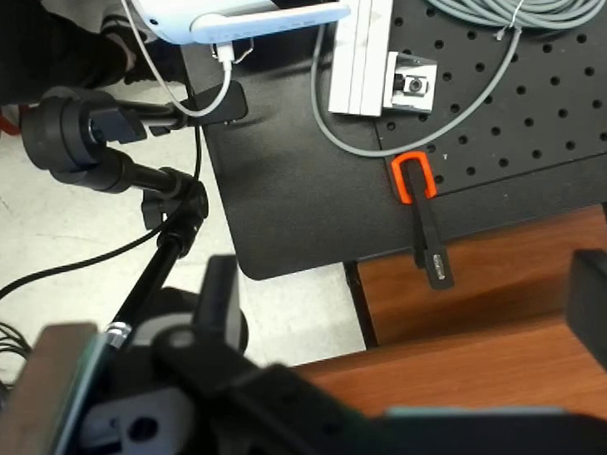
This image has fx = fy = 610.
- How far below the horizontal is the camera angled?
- About 78°
